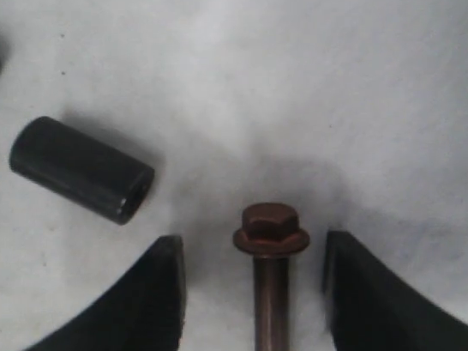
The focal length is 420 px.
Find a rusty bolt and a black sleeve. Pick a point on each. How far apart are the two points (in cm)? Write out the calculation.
Rusty bolt: at (271, 304), depth ~ 11.6 cm
Black sleeve: at (81, 169), depth ~ 11.1 cm
Gap in the image plane ~ 6.2 cm
Depth gap = 11.6 - 11.1 = 0.5 cm
Straight-line distance = sqrt(gap in the image plane**2 + depth gap**2) = sqrt(6.2**2 + 0.5**2) = 6.2 cm
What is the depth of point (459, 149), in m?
0.118
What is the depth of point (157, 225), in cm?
12.7
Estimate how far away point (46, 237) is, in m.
0.129
